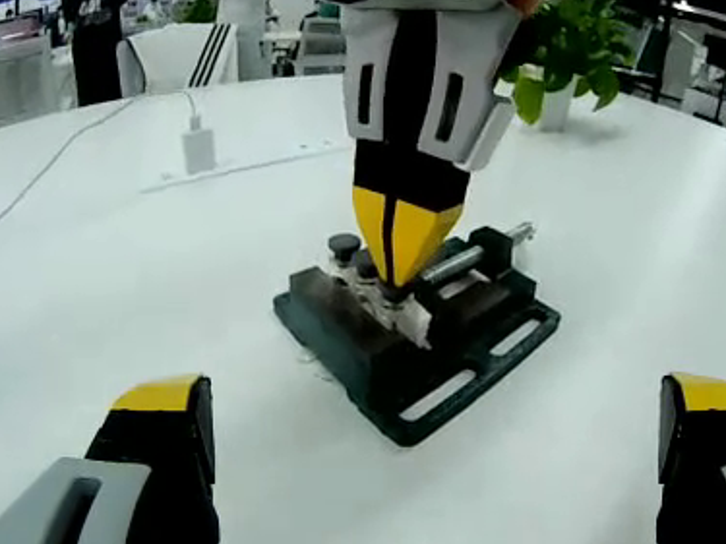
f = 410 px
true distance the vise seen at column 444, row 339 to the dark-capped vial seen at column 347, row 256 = 0.07 meters
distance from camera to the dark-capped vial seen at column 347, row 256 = 0.23 meters
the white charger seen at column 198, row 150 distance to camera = 0.44 meters
